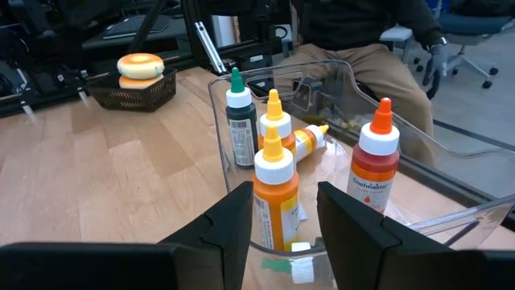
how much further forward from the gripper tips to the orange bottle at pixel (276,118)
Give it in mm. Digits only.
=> 120
